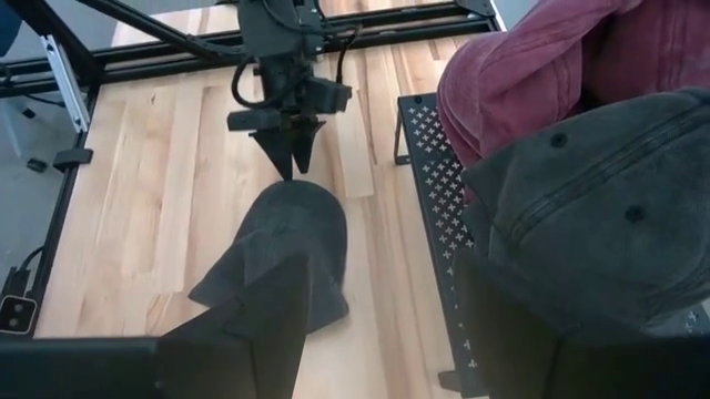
The off-center distance of the grey hat at pixel (x=585, y=216) from the gripper centerline is 5 in right.
Along where the gripper points, the separation between its tips and the grey hat at pixel (x=585, y=216) is 4 in.
